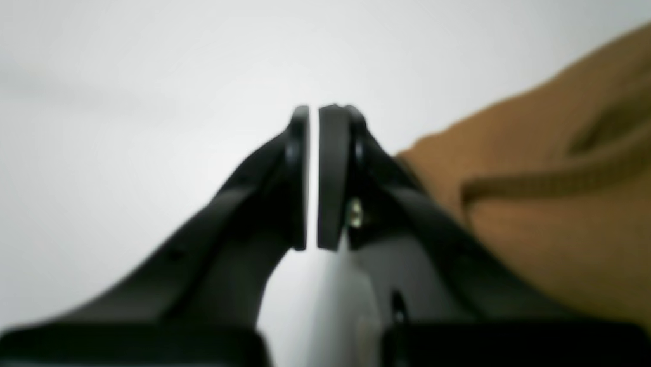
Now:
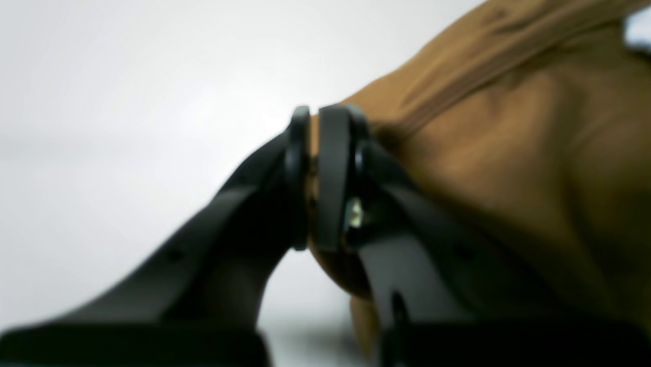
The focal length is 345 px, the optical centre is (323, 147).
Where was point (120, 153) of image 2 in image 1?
[189, 117]
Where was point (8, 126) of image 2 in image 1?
[78, 72]
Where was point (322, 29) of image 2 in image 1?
[434, 25]
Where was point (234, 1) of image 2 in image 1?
out of view
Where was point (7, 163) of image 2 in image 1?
[65, 108]
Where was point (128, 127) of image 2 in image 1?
[204, 91]
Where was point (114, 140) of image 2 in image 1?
[185, 102]
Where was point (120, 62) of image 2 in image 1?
[211, 28]
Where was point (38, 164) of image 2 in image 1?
[97, 114]
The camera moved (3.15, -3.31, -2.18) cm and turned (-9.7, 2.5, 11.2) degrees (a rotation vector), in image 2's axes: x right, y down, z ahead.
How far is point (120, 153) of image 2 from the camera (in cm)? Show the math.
In image 1: (189, 117)
Lens distortion: small
Without the rotation = (189, 117) rotated by (9.7, -2.5, -11.2) degrees = (159, 86)
Shift in y = 86 - 153 = -67 px
Pixels from centre = 86 - 147 = -61 px
Depth = (focal length * move down - pixels from centre * move ahead) / shift = (345 * (-3.31) - (-61) * (-2.18)) / (-67) = (-1141.95 - 132.98) / (-67) = -1274.93 / (-67) = 19.0 cm
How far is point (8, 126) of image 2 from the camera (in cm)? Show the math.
In image 1: (78, 72)
Lens distortion: small
Without the rotation = (78, 72) rotated by (9.7, -2.5, -11.2) degrees = (27, 60)
Shift in y = 60 - 126 = -66 px
Pixels from centre = 60 - 147 = -87 px
Depth = (focal length * move down - pixels from centre * move ahead) / shift = (345 * (-3.31) - (-87) * (-2.18)) / (-66) = (-1141.95 - 189.66) / (-66) = -1331.61 / (-66) = 20.2 cm
